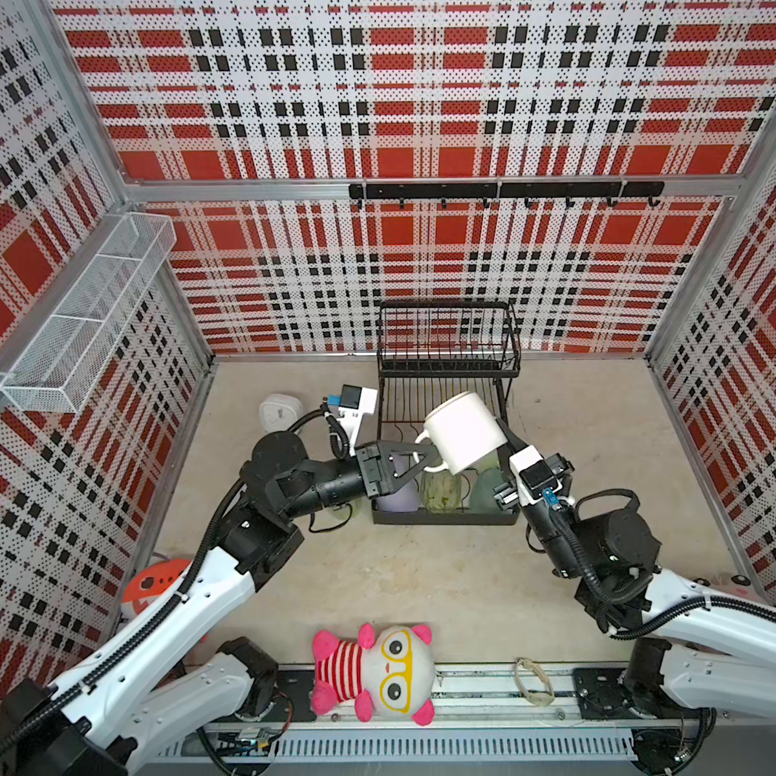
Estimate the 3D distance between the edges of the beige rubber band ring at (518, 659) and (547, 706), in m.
0.074
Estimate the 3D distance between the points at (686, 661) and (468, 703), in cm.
33.0
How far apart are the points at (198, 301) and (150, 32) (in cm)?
53.7
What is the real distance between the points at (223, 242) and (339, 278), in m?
0.259
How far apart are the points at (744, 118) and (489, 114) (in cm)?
45.2
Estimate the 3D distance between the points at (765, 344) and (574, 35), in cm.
63.8
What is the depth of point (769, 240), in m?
0.883
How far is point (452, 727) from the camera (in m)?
0.728
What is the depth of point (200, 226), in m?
0.988
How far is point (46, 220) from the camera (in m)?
0.739
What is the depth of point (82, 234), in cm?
82.4
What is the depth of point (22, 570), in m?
0.691
